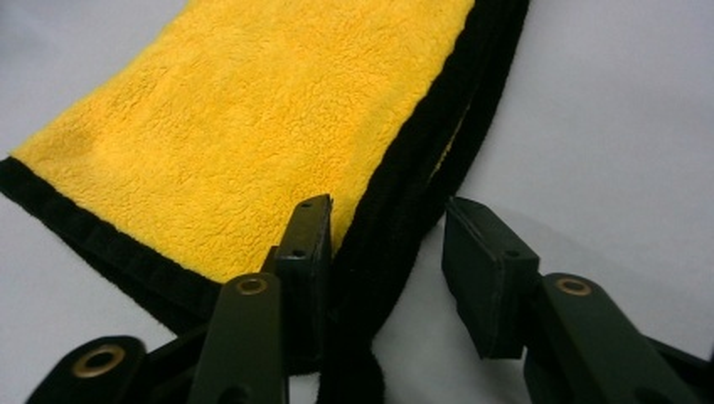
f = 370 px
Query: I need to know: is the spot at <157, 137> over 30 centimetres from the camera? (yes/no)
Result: no
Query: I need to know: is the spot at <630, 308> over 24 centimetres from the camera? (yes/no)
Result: no
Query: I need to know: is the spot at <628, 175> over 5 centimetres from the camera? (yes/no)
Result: yes
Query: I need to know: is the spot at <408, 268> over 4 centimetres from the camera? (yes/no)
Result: yes
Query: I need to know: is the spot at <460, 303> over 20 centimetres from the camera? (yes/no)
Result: no
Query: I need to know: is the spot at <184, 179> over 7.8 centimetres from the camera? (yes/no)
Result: yes
